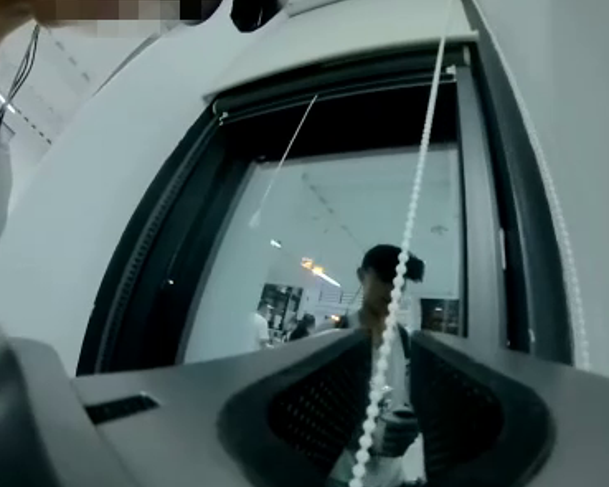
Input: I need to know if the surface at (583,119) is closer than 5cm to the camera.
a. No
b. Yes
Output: a
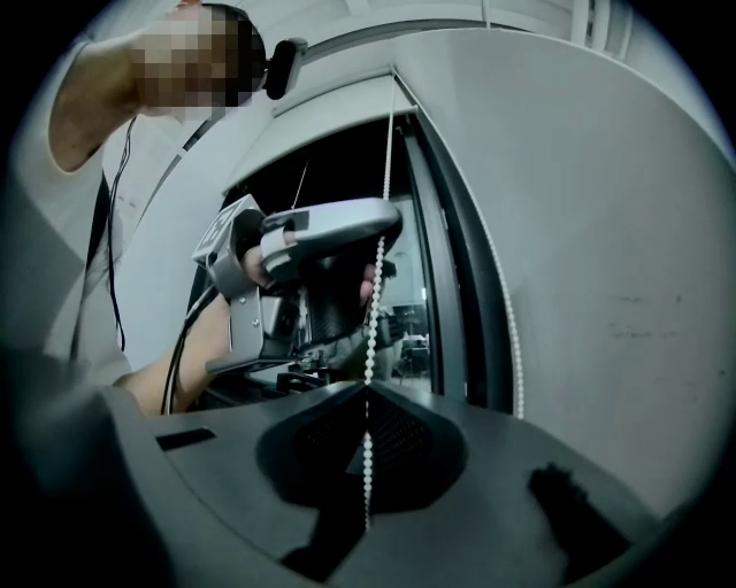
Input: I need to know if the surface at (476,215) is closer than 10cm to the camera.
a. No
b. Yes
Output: a
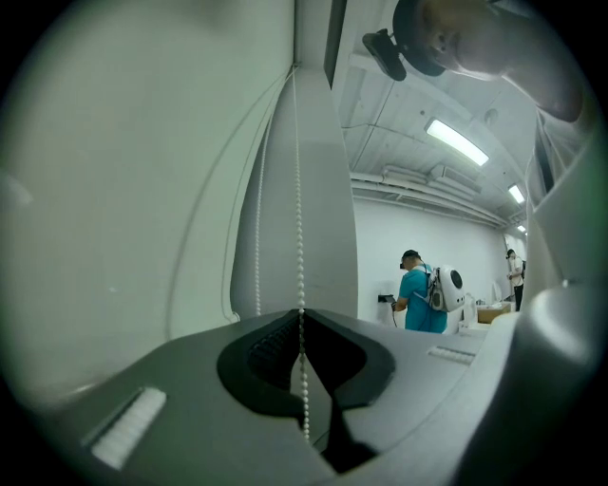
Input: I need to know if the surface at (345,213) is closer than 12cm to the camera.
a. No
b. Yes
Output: a
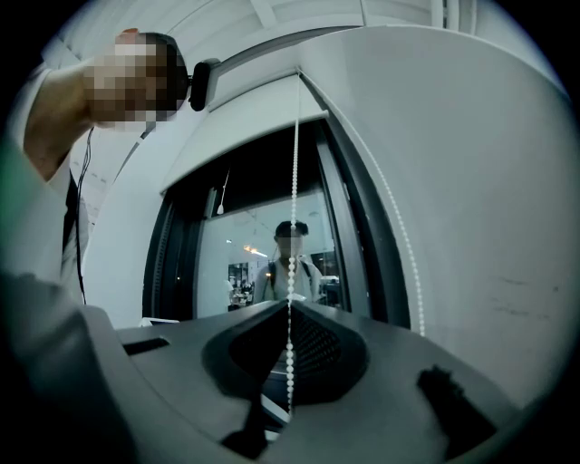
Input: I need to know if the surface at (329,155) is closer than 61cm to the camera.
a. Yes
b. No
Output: a
